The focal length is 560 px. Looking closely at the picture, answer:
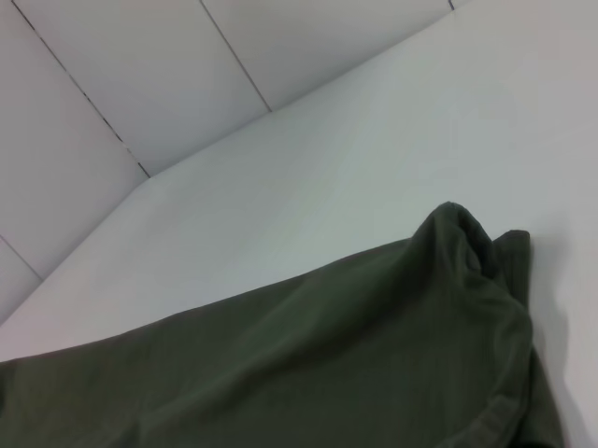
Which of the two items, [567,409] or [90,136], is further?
[90,136]

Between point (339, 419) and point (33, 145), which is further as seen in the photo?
point (33, 145)

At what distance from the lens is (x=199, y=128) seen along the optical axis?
125.0 cm

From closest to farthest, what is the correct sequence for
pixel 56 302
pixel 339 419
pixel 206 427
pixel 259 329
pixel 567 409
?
pixel 567 409 → pixel 339 419 → pixel 206 427 → pixel 259 329 → pixel 56 302

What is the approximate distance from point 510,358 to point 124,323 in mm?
467

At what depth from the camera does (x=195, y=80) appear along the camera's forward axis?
1.18 meters

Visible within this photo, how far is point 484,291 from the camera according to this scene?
1.044 ft

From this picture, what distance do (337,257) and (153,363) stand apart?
0.19m

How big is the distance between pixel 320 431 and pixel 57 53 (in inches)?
47.12

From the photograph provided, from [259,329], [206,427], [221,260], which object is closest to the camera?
[206,427]

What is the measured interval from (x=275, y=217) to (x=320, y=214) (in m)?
0.09

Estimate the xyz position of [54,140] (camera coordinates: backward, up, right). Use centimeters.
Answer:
(-120.3, 18.2, -52.6)

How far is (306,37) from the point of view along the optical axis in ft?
3.49

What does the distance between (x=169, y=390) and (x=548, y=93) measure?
1.327ft

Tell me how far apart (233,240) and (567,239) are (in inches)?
15.87

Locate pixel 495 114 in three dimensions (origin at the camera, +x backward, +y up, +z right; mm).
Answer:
(-527, 104, 177)

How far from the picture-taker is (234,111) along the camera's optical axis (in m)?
1.20

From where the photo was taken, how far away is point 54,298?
36.04 inches

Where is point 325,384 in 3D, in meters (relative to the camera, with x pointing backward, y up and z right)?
(-0.334, -0.093, 0.012)

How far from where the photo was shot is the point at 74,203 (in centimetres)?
119.9

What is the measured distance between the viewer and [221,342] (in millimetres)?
457

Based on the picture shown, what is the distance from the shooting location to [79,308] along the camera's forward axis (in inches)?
30.72

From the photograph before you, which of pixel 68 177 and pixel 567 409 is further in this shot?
pixel 68 177
